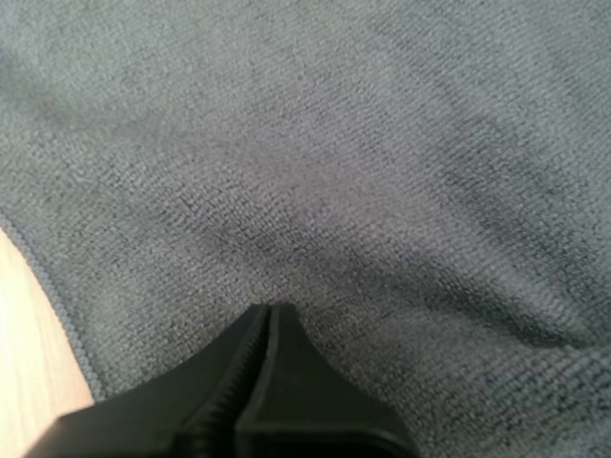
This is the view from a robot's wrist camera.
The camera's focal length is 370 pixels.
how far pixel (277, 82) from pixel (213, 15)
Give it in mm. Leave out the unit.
34

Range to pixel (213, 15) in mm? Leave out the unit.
138

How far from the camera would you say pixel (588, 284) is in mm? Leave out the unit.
125

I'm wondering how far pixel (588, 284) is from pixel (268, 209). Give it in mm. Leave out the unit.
113

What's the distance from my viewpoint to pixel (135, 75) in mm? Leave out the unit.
141

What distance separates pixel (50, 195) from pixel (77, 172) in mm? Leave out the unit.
14

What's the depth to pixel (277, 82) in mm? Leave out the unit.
140

